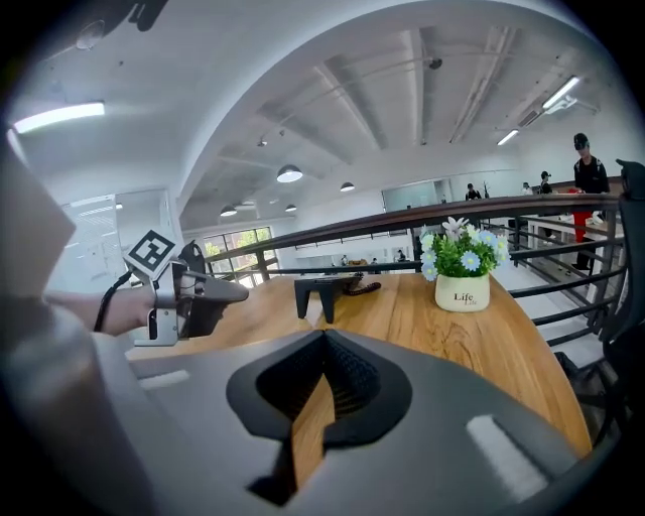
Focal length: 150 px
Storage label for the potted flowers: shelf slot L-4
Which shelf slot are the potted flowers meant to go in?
The potted flowers should go in shelf slot L-4.
What's the distance from my viewpoint to the surface at column 408, row 146 in inches? Roughly is fine. Number only.
138
What depth does the camera see the flower pot near column 461, row 274 at in inches? Roughly is fine. Number only.
10
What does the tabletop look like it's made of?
Wood, or a wood-look surface
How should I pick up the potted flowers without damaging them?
Grip the pot gently around its sides and keep it upright, without squeezing the blooms.
which of the surface at column 330, row 236 and the surface at column 202, row 199 does the camera see from farther away
surface at column 202, row 199
In three-dimensional space, how far apart are the flower pot near column 461, row 274 and the surface at column 330, row 236 in inches? Roughly is fine. Number only.
22
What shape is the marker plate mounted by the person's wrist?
Square
